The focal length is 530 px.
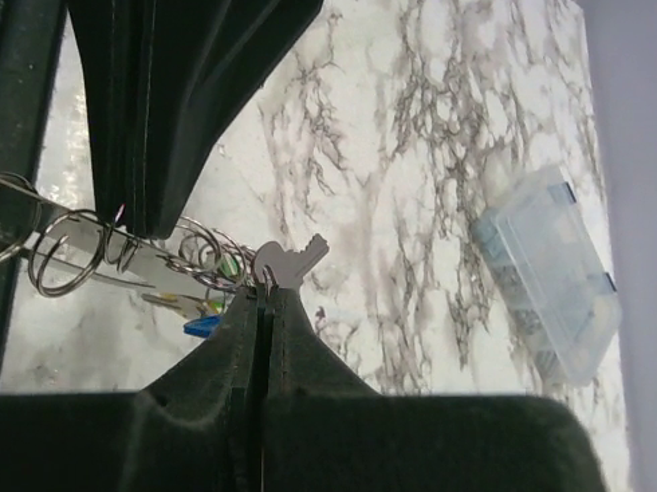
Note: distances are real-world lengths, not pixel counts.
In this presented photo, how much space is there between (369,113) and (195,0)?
0.39 meters

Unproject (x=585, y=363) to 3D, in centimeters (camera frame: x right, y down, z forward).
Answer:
(26.1, 12.0, 55.4)

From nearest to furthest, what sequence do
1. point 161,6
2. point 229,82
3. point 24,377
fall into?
point 161,6 < point 229,82 < point 24,377

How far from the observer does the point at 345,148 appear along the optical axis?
1.455 feet

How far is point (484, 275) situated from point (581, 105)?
37.3cm

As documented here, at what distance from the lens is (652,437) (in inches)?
26.46

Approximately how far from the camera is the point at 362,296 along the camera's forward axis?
1.407ft

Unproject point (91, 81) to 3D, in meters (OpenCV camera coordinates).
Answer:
(-0.047, -0.033, 0.101)

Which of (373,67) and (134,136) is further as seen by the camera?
(373,67)

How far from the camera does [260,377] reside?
86mm

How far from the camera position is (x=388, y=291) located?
449 mm

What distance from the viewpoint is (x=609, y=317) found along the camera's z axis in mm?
605

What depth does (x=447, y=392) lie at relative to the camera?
476mm

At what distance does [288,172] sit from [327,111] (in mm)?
73

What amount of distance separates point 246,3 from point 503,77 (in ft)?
1.91

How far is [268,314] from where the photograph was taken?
118 millimetres

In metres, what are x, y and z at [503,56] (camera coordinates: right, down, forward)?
(0.210, -0.228, 0.638)

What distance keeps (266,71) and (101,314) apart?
0.22m

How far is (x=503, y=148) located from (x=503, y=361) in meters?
0.24

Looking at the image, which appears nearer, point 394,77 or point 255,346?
point 255,346

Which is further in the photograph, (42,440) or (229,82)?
(229,82)

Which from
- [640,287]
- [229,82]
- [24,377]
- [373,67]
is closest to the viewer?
[229,82]

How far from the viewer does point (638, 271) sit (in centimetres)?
71.5
